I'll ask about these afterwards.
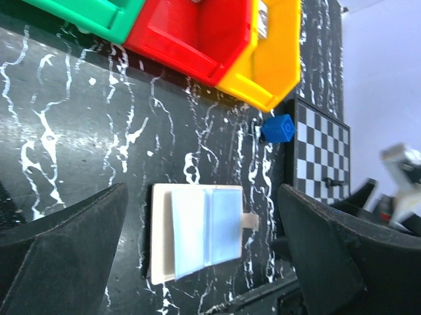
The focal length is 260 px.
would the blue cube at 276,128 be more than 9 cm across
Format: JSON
{"estimate": false}
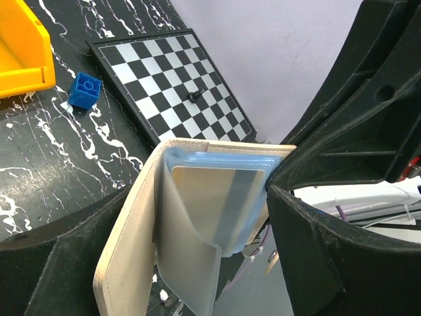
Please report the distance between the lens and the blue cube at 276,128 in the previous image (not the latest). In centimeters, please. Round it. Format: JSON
{"estimate_cm": 41}
